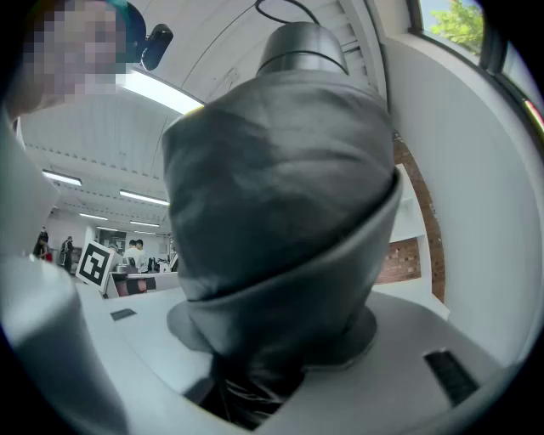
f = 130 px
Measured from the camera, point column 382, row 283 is 100 cm away.
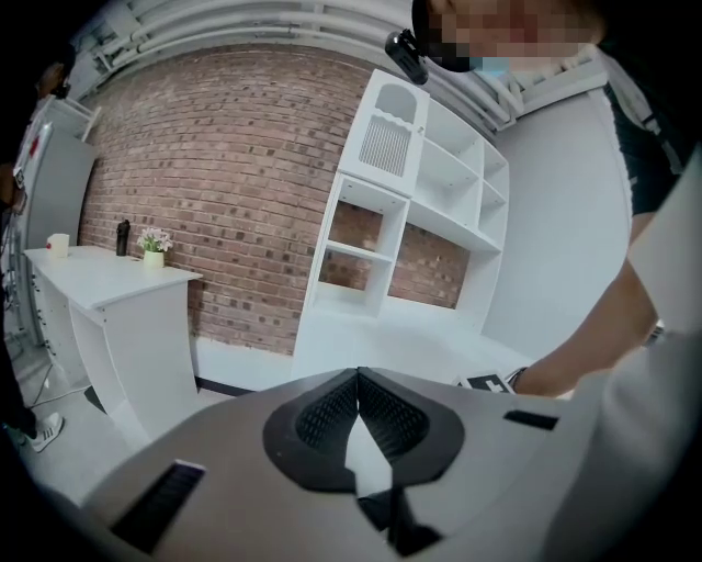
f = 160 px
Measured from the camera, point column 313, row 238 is 82 cm away.
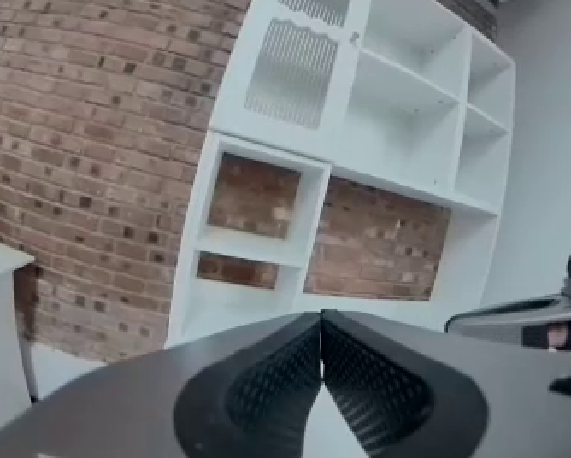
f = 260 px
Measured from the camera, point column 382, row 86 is 70 cm away.
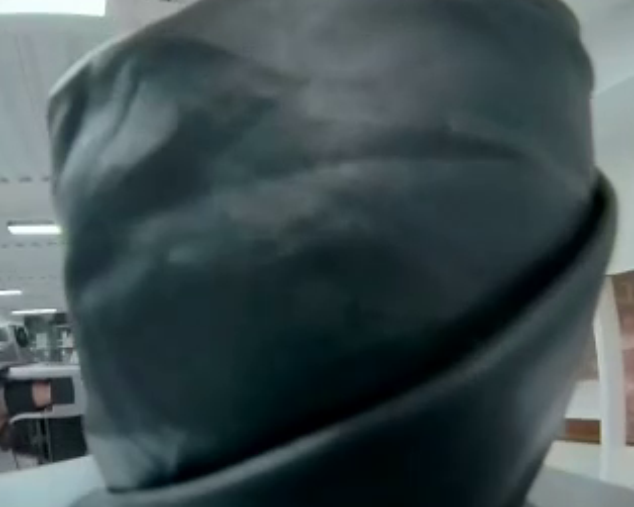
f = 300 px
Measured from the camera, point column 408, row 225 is 8 cm away.
